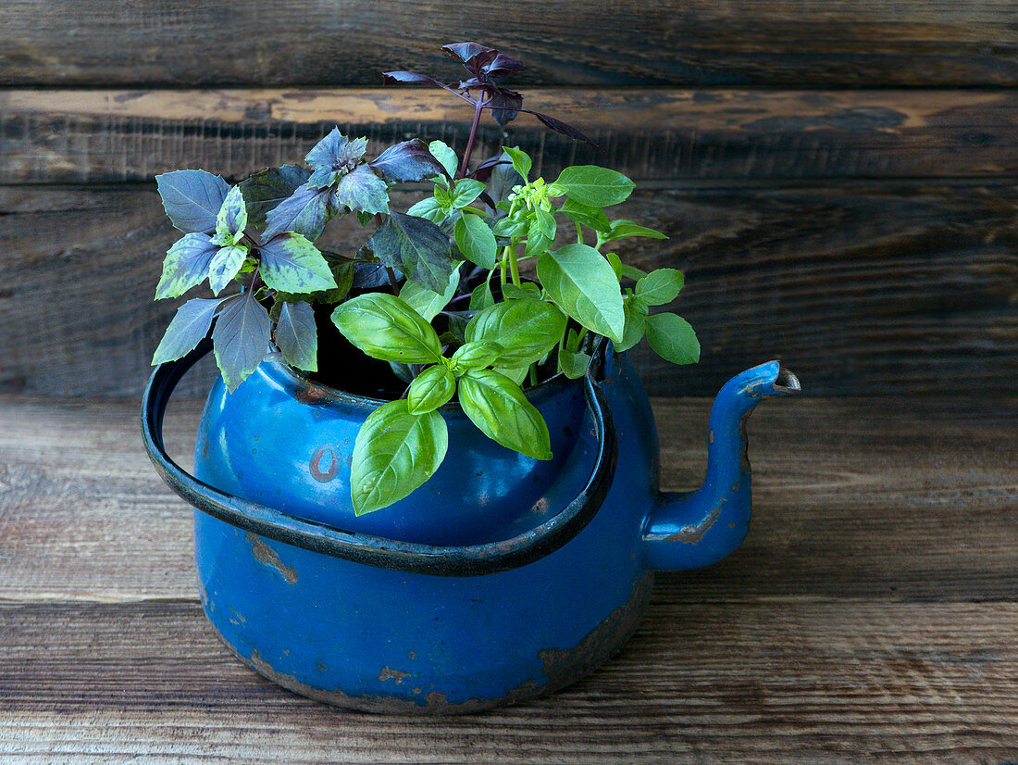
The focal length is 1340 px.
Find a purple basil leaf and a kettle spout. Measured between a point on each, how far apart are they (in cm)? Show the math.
Purple basil leaf: pixel (241, 338), depth ≈ 56.4 cm
Kettle spout: pixel (722, 486), depth ≈ 65.7 cm
Gap across the image ≈ 22.8 cm
Depth gap = 65.7 - 56.4 = 9.3 cm
Total distance = sqrt(gap across the image^2 + depth gap^2) = sqrt(22.8^2 + 9.3^2) = 24.6 cm
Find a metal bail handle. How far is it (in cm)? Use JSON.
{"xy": [366, 542], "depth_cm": 56.6}
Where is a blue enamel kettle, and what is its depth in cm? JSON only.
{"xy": [448, 544], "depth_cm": 59.4}
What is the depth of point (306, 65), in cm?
88.3
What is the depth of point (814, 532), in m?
0.81
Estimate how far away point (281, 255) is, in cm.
56.0
